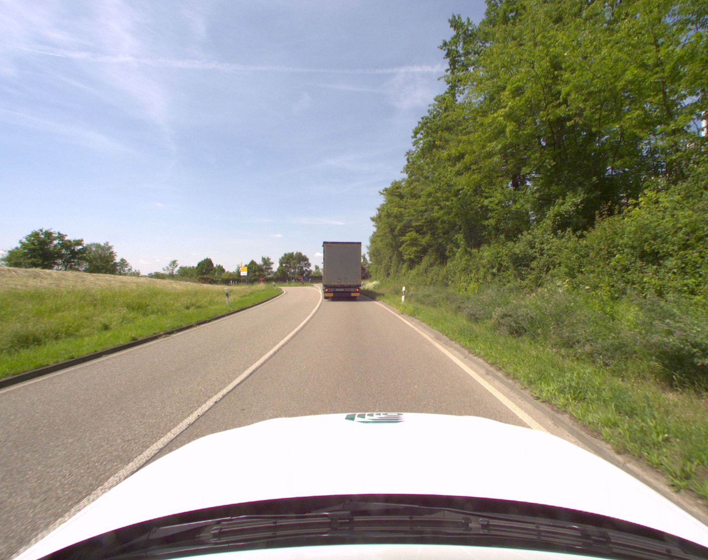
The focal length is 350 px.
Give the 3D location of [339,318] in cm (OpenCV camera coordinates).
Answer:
(-52, 148, 1375)

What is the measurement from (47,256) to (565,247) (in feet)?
256

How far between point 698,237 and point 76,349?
12063 mm

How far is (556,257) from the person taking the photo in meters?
10.1

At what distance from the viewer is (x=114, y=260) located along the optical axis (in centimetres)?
7663

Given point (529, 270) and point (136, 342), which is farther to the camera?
point (529, 270)

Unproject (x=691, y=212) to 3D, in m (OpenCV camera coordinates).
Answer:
(6.86, -1.34, 6.88)

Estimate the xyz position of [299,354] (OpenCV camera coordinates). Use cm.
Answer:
(-108, 149, 727)

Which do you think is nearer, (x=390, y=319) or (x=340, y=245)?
(x=390, y=319)

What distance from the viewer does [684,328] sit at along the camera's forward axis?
4044 mm

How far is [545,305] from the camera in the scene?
7.62 meters

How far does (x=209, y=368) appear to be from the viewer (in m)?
6.36

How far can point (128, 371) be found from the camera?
6.37 meters

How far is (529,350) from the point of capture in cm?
611

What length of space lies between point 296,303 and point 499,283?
12.8 meters

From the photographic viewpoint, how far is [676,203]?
7106 mm

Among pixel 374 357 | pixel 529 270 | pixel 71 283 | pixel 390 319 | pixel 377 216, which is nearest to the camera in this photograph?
pixel 374 357

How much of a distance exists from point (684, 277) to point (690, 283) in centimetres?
22

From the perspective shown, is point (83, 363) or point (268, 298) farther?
point (268, 298)

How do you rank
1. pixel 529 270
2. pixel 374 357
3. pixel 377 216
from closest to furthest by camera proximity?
pixel 374 357
pixel 529 270
pixel 377 216

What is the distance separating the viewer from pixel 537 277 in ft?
35.8

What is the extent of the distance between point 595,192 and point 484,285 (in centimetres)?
537

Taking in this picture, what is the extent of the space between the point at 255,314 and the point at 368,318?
541cm
